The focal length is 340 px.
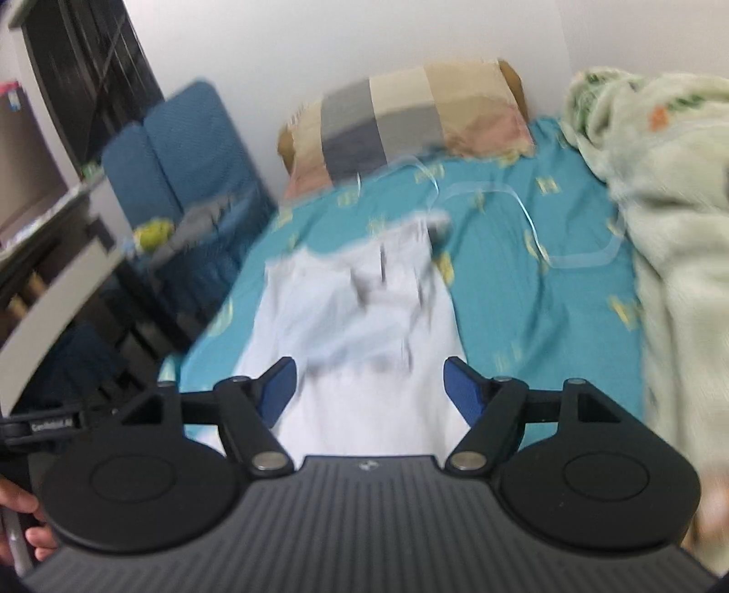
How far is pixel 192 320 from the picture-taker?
1158mm

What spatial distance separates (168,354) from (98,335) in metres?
0.406

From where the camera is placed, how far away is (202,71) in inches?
40.20

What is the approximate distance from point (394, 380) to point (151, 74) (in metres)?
1.595

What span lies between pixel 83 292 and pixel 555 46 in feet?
5.343

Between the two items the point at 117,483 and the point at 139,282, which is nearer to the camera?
the point at 117,483

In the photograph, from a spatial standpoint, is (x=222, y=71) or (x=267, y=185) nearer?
(x=222, y=71)

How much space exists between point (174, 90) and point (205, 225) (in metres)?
0.684

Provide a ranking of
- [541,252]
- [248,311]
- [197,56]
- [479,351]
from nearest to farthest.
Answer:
[479,351], [541,252], [248,311], [197,56]

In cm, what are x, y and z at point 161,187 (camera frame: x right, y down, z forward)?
(-88.0, -40.2, 119.3)

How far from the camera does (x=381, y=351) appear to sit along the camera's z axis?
37.1 cm

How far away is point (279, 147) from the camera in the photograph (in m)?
1.100

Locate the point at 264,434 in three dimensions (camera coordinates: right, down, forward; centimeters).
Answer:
(-2.3, 3.2, 6.5)

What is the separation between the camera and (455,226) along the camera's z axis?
0.548 meters

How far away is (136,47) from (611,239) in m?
1.824

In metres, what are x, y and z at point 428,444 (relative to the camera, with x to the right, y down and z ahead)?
(0.049, 0.135, 0.258)

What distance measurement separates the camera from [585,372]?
0.950 ft

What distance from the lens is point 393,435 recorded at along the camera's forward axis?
0.267 meters

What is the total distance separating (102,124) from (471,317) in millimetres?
1916

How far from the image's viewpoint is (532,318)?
1.169 ft

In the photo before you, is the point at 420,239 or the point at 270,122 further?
the point at 270,122

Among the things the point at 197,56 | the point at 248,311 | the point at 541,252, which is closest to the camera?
the point at 541,252

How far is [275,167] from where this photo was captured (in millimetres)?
1280
